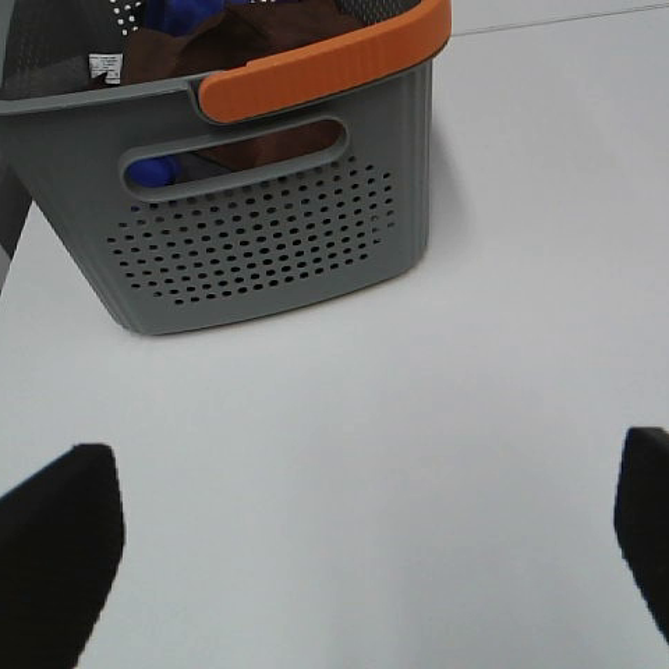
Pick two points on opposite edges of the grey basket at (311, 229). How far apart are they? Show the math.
Actual size ≈ 23.1 cm
Edges: (12, 164), (427, 174)
Size in pixels = √((427 − 12)² + (174 − 164)²) = 415 px
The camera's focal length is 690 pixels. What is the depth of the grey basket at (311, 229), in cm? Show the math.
Distance from the camera = focal length × actual size / size in pixels = 690 × 23.1 / 415 = 38.4 cm
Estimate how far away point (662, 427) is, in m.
0.396
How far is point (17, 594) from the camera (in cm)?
8.8
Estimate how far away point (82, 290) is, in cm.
51.2
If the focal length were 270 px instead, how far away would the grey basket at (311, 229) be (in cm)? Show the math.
Distance from the camera = focal length × actual size / size in pixels = 270 × 23.1 / 415 = 15.0 cm
